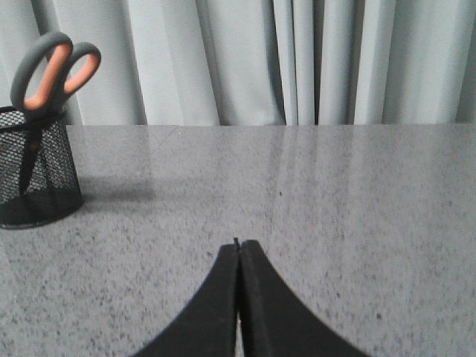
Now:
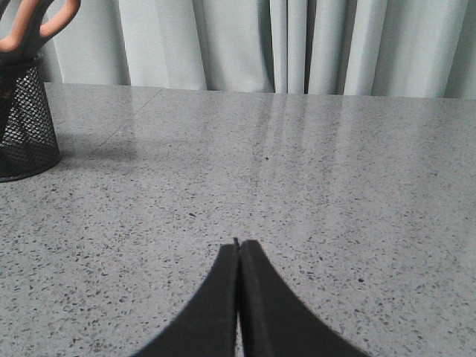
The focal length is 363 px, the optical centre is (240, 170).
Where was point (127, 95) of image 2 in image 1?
[144, 135]
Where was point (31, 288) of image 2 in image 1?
[59, 333]
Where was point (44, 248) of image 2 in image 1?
[70, 292]
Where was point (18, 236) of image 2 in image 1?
[45, 281]
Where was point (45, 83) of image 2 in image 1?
[67, 127]
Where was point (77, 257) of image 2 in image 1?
[101, 301]
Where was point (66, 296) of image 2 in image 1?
[92, 341]
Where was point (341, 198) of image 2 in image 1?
[355, 231]
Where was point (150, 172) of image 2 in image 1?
[168, 212]
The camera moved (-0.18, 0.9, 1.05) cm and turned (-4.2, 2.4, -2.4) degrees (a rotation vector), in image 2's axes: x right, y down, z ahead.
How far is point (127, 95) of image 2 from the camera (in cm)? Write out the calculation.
Same point in image 1: (144, 135)
Lens distortion: small
Corrected for the turn = (144, 135) rotated by (4.2, -2.4, 2.4) degrees = (129, 103)
Shift in y = 103 - 95 = 8 px, too small to triangulate
Depth by eye ~ 55.3 cm
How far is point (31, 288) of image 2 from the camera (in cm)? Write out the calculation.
Same point in image 1: (59, 333)
Lens distortion: small
Corrected for the turn = (59, 333) rotated by (4.2, -2.4, 2.4) degrees = (39, 297)
Shift in y = 297 - 288 = 9 px, too small to triangulate
Depth by eye ~ 21.1 cm
